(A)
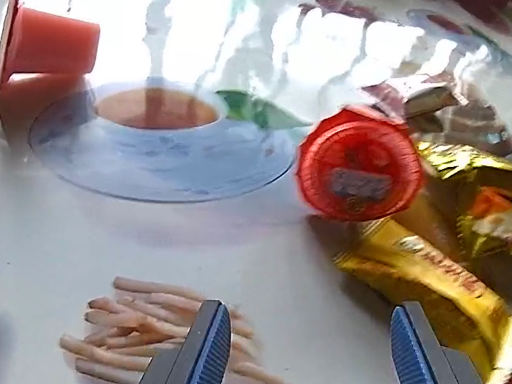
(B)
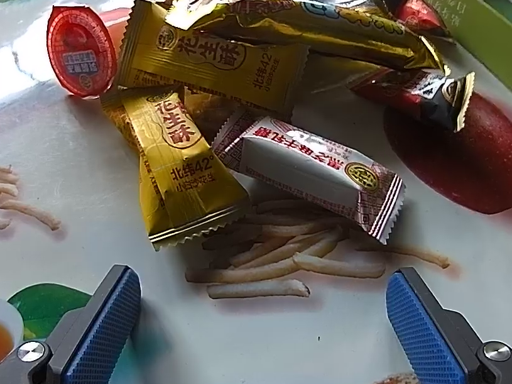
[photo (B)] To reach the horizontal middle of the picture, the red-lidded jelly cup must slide right.
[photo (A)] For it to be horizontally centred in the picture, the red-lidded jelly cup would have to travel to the left.
